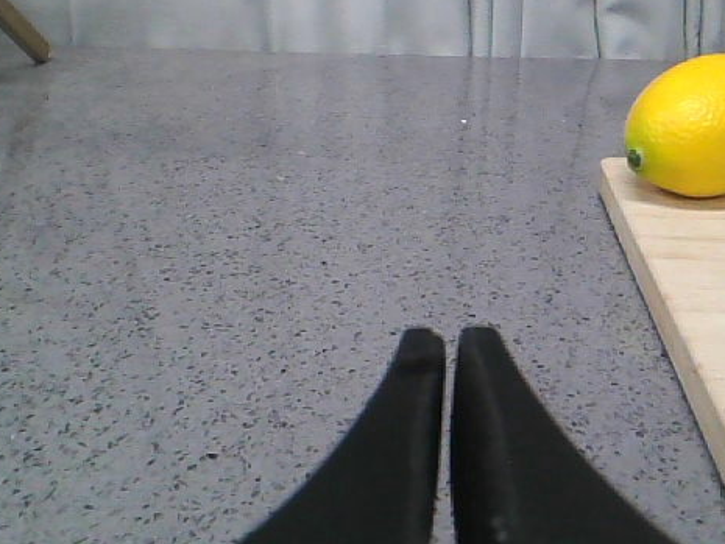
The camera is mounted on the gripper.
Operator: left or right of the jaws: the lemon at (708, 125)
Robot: right
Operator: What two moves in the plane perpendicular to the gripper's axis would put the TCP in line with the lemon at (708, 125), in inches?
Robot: right: 4.7 in, down: 1.3 in
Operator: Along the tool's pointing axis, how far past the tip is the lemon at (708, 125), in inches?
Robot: 9.1 in
